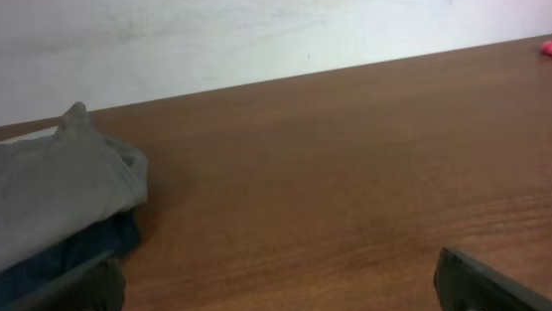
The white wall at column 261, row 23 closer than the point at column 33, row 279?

nope

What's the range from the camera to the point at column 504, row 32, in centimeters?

approximately 62.2 centimeters

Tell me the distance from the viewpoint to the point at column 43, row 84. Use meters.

approximately 0.573 meters

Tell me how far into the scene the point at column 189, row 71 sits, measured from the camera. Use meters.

approximately 0.591 meters

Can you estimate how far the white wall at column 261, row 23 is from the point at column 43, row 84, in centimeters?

approximately 40.2 centimeters

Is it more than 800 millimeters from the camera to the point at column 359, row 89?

nope

